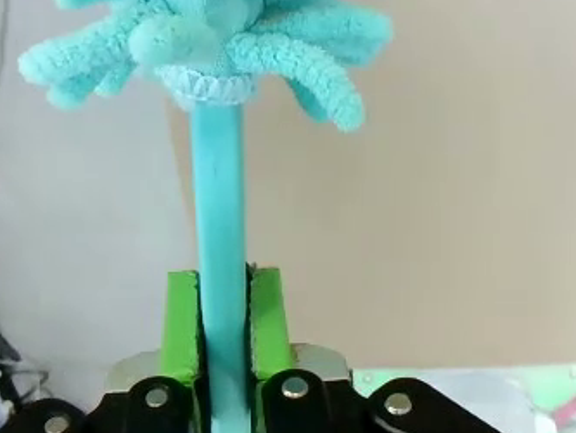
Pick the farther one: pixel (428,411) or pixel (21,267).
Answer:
Pixel (21,267)
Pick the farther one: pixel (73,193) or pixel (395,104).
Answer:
Pixel (73,193)
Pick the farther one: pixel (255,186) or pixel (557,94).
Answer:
Pixel (255,186)
